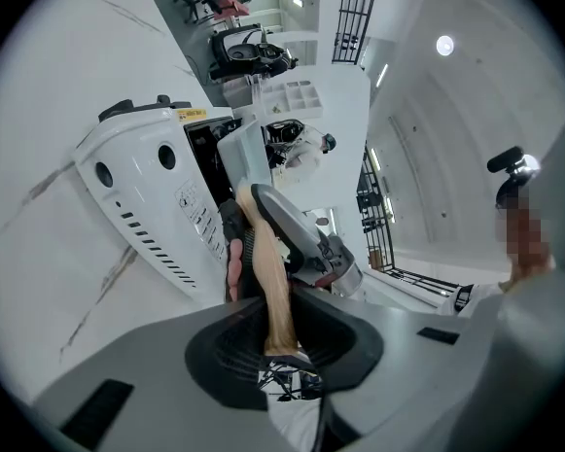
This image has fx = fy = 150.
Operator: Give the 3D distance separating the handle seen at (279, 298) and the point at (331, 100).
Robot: about 3.58 m
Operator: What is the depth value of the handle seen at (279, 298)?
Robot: about 0.10 m
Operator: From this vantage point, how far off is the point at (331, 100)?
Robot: about 2.34 m
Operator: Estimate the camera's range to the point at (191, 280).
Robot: about 0.17 m
